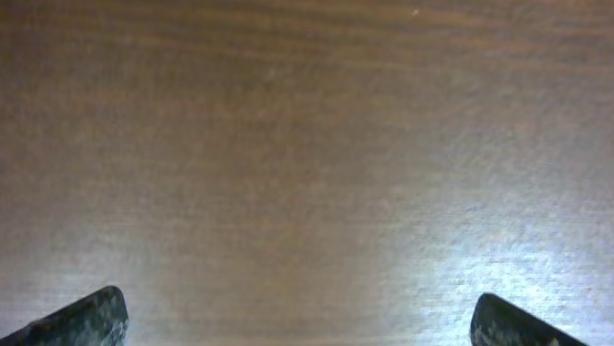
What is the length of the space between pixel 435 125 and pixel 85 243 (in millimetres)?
166

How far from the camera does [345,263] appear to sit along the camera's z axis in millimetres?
174

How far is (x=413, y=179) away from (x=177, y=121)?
0.346 feet

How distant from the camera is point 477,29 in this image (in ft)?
0.475

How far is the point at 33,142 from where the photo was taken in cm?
15.0

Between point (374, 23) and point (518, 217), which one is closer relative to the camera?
point (374, 23)

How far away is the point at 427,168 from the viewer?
0.161 m

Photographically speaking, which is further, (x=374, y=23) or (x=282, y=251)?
(x=282, y=251)

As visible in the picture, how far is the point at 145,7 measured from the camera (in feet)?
0.450

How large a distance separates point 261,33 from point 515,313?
0.408 ft

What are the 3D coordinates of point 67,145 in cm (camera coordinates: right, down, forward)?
(-10.1, -1.1, 15.1)

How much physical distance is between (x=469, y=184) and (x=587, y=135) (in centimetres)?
5.6

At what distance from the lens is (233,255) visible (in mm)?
170

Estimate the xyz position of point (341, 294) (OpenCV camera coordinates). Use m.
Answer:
(0.017, 0.061, 0.179)

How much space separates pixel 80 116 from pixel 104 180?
28mm

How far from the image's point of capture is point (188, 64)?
14.4 centimetres

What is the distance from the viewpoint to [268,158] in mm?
157

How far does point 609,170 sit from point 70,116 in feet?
0.787

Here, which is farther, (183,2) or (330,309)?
(330,309)

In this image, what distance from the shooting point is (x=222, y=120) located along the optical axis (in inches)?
5.94

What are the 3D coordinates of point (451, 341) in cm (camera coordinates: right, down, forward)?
(7.8, 9.1, 19.1)
